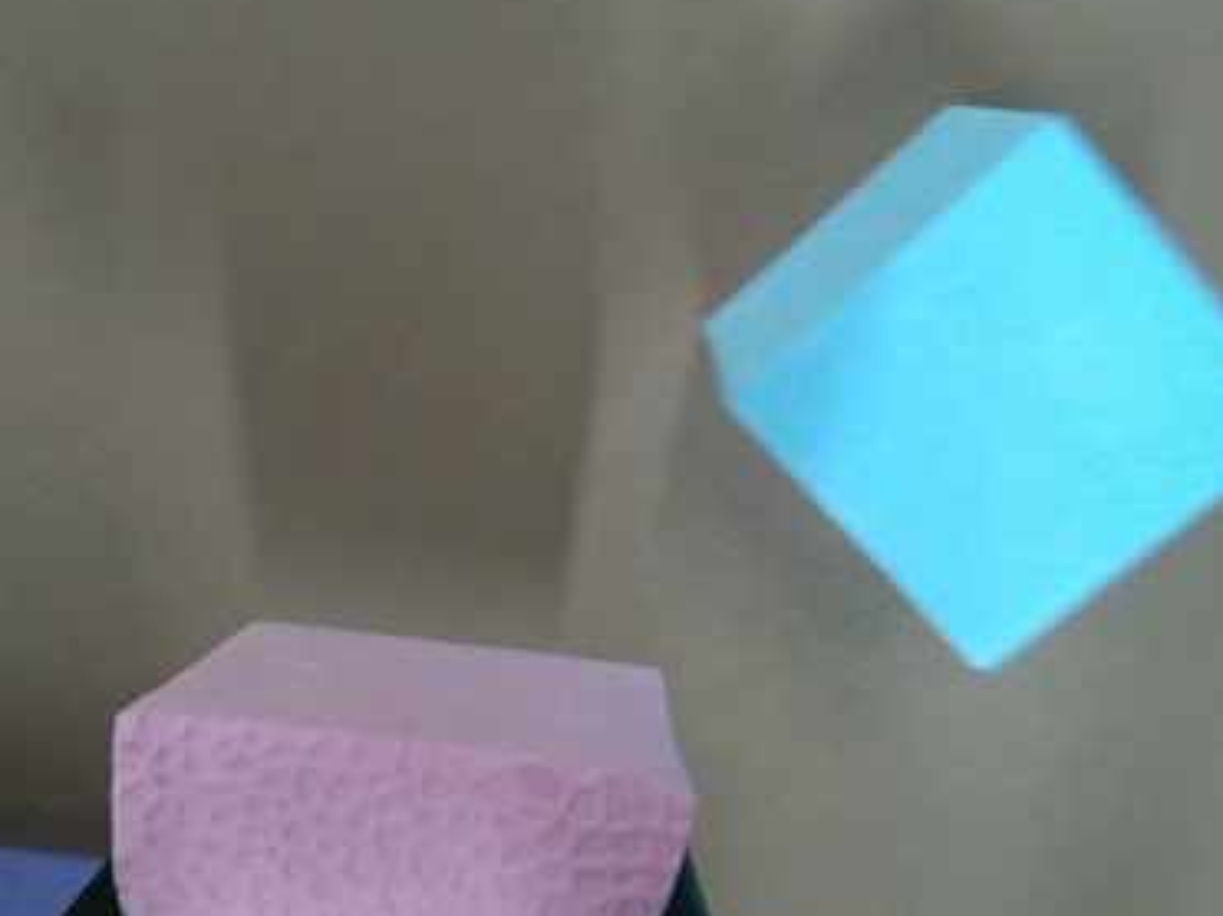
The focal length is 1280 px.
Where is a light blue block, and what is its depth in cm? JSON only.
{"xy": [997, 373], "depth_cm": 17.9}
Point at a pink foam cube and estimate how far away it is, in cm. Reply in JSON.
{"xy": [397, 851], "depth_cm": 12.5}
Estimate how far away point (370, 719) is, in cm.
13.2
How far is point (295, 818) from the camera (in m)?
0.126
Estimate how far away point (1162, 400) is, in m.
0.177
